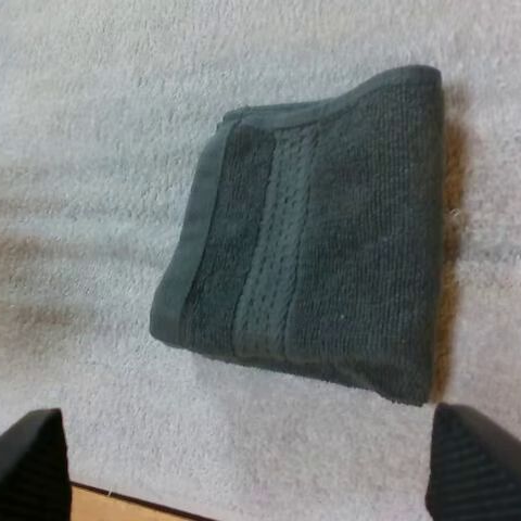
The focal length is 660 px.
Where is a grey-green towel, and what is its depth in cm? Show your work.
Pixel: (304, 270)
Edge pixels: (285, 371), (351, 90)
Span in pixels = sqrt((351 - 285)^2 + (371 - 90)^2) = 289 px
Real span: about 14.5 cm
Distance = focal length * real span / span in pixels = 660 * 14.5 / 289 = 33.1 cm
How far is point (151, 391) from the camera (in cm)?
40.5
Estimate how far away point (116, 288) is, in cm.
43.6
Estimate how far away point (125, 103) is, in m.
0.459
